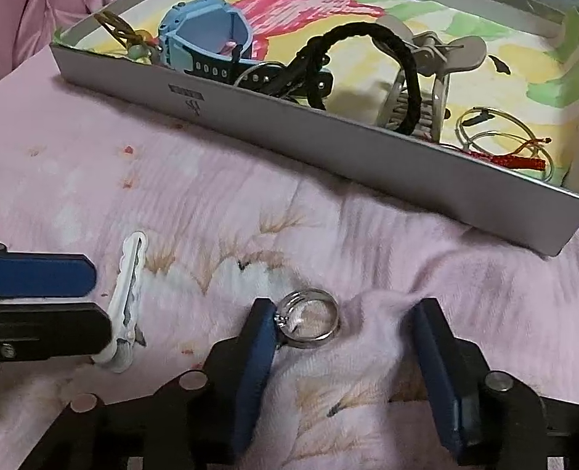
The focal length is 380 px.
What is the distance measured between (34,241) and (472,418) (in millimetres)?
180

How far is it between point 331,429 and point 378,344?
0.091 feet

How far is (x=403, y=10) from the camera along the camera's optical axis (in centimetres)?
26.0

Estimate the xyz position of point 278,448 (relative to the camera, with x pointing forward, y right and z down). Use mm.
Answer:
(92, -5, 59)

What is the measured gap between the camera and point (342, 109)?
0.183m

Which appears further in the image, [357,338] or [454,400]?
[357,338]

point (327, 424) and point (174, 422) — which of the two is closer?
point (174, 422)

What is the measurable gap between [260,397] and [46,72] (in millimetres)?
325

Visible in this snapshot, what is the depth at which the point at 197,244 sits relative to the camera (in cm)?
14.1

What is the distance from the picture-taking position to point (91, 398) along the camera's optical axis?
7.4cm

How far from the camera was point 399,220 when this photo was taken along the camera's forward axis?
5.48 inches

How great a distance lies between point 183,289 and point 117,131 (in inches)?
4.56

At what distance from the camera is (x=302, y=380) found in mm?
101

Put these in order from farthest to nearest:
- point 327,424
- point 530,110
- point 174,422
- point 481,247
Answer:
point 530,110
point 481,247
point 327,424
point 174,422

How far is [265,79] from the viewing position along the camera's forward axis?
6.80 inches

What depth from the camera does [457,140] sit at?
0.164 metres

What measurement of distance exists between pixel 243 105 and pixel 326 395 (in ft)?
0.382

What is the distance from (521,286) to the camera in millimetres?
115

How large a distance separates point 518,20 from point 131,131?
1.021ft

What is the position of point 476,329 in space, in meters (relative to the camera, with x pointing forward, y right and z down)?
(0.106, 0.058, 0.031)

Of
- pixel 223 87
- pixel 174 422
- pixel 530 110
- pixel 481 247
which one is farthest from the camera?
pixel 530 110

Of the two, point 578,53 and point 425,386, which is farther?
point 578,53

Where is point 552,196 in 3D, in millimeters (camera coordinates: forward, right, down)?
(105, 88, -12)
